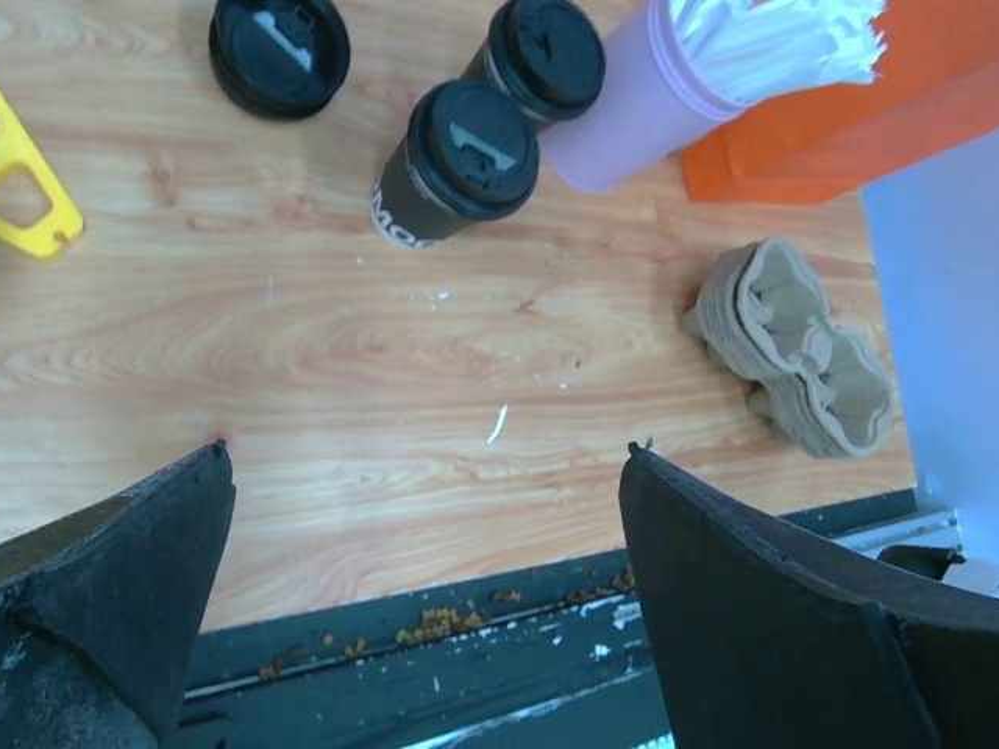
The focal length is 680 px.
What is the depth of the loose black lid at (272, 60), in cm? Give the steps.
True size: about 9.2 cm
Edges: (211, 60), (348, 60)
Size in the image = 348 - 211 = 137 px
Distance = focal length * true size / size in the image = 680 * 9.2 / 137 = 45.7 cm
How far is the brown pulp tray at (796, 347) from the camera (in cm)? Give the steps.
True size: about 22.0 cm
Edges: (717, 262), (876, 446)
Size in the image = sqrt((876 - 717)^2 + (446 - 262)^2) = 243 px
Distance = focal length * true size / size in the image = 680 * 22.0 / 243 = 61.6 cm
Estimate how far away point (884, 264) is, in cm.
82.1
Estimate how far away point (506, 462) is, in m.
0.519
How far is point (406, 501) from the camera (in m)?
0.478
